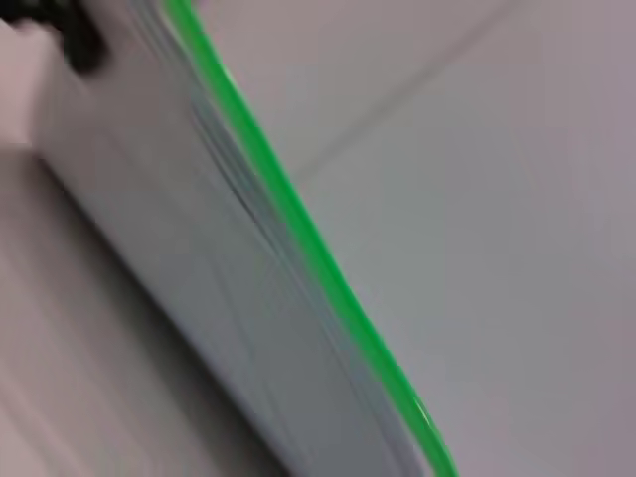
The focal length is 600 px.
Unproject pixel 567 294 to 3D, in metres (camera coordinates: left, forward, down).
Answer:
(-0.190, 0.475, 0.043)

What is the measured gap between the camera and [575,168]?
488mm

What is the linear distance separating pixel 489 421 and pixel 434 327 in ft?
0.271

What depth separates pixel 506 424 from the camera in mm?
470

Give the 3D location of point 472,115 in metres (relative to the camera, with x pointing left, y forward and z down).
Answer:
(-0.124, 0.509, -0.105)

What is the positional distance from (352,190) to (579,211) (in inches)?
7.22

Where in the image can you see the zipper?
(299, 234)

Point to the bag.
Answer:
[179, 259]

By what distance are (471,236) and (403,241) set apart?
5.5 cm

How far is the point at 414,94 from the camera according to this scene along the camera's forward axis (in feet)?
1.713

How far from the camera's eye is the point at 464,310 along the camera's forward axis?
48.7 cm

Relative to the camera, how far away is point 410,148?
1.684ft

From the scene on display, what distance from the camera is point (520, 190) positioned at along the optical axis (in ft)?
1.614

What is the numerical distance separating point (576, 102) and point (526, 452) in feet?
0.924

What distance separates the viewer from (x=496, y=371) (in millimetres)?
477

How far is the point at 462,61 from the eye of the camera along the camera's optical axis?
520 mm
